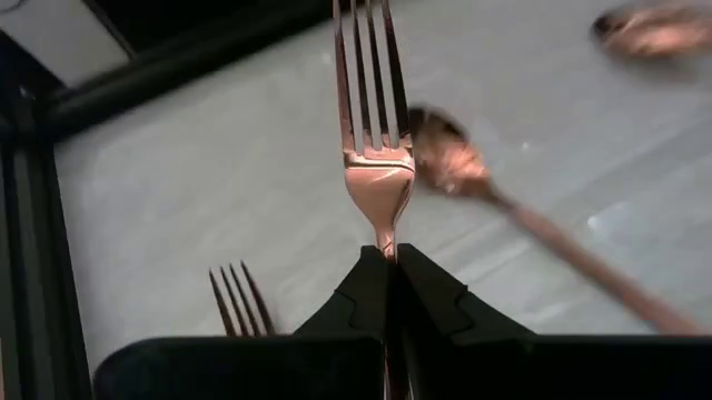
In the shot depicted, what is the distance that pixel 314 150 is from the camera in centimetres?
18.8

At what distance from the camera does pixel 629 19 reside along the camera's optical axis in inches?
7.90

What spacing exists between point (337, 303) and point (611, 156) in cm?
17.1

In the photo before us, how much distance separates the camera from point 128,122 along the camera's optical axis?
0.675 ft

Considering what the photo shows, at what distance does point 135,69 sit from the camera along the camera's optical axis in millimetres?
207

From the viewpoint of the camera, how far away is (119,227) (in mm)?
176

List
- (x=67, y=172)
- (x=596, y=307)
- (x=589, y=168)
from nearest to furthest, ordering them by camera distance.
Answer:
(x=596, y=307) < (x=589, y=168) < (x=67, y=172)

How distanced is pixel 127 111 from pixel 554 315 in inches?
9.71

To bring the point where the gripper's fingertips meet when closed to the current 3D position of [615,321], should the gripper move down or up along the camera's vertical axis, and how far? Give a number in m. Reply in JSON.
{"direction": "down", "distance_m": 0.028}

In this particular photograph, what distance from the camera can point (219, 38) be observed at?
0.215 meters

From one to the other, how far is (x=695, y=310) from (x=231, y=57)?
0.263m

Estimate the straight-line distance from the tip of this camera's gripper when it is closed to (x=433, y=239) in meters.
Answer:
0.058

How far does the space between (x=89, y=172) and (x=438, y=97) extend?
0.634 feet

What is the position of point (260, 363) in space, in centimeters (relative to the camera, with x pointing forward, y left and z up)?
(3.5, 1.0, -1.6)

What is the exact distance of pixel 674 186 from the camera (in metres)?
0.166

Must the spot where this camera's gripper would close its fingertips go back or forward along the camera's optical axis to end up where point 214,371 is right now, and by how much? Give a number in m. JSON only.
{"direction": "back", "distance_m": 0.075}

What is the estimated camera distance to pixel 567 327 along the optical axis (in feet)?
0.470

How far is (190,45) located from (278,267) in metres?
0.148

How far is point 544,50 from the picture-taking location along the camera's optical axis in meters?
0.207

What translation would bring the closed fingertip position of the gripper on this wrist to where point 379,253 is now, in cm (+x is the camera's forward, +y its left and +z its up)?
(-1.0, 0.4, 0.5)

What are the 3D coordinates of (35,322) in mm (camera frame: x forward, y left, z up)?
(153, 139, -51)

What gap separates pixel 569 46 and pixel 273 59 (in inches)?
6.86

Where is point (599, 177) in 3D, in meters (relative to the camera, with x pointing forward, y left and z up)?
(0.170, -0.114, 0.013)

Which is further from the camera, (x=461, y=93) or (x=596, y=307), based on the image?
(x=461, y=93)

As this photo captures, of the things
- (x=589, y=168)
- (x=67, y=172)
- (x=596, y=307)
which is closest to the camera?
(x=596, y=307)

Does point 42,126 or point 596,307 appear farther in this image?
point 42,126

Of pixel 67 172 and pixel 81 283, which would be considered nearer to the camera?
pixel 81 283
